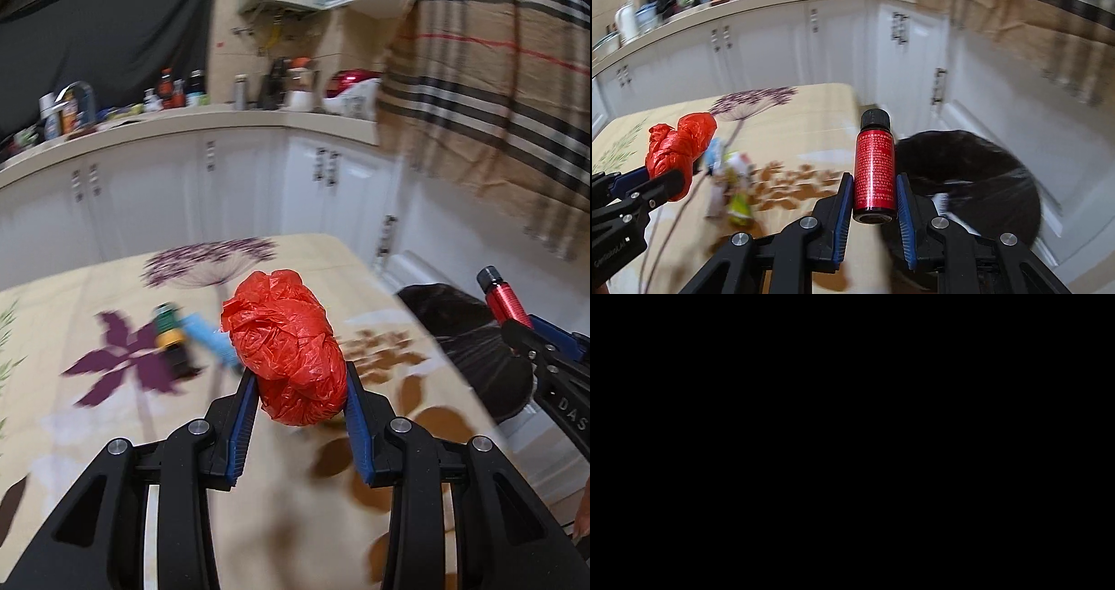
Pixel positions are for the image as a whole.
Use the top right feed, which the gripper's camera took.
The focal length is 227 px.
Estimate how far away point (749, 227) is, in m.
0.169
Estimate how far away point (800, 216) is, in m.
0.184
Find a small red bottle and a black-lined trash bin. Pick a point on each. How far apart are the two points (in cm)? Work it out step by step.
Small red bottle: pixel (874, 174), depth ≈ 11.4 cm
Black-lined trash bin: pixel (978, 166), depth ≈ 39.8 cm
Gap in the image plane ≈ 20.4 cm
Depth gap = 39.8 - 11.4 = 28.4 cm
Total distance = √(gap in the image plane² + depth gap²) = √(20.4² + 28.4²) = 35.0 cm
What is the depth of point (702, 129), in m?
0.152
